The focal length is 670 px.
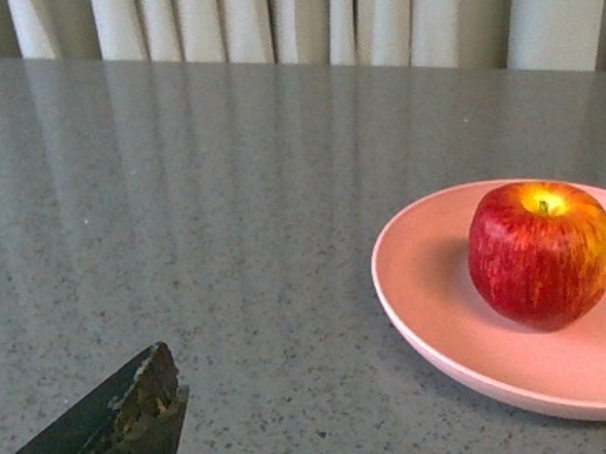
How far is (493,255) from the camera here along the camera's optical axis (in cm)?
30.1

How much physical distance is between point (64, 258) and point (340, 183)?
0.190 meters

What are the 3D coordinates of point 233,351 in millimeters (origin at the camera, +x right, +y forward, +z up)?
(-33, 335, -61)

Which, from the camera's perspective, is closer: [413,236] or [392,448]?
[392,448]

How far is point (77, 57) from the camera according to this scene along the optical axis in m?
0.792

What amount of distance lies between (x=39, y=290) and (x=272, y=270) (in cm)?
12.9

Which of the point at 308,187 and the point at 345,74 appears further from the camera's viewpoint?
the point at 345,74

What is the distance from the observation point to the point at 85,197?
487 millimetres

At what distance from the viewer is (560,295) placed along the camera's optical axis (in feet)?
0.966

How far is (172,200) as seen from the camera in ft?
1.565

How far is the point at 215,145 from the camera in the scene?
557 mm

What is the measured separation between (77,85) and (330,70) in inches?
10.19

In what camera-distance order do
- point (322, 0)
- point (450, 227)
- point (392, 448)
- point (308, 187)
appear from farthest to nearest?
point (322, 0) → point (308, 187) → point (450, 227) → point (392, 448)

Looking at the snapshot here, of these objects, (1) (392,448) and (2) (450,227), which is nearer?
(1) (392,448)

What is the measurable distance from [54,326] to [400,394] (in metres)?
0.184

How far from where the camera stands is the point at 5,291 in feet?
1.283

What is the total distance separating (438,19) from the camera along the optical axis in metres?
0.677

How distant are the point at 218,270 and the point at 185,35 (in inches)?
16.51

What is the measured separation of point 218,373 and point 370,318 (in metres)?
0.082

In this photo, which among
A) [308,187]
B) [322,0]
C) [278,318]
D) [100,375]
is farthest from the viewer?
[322,0]

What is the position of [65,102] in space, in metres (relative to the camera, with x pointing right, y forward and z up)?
(-0.223, 0.657, 0.119)

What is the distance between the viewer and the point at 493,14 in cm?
69.8

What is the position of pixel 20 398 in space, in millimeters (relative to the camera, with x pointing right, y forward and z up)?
(-126, 317, -77)
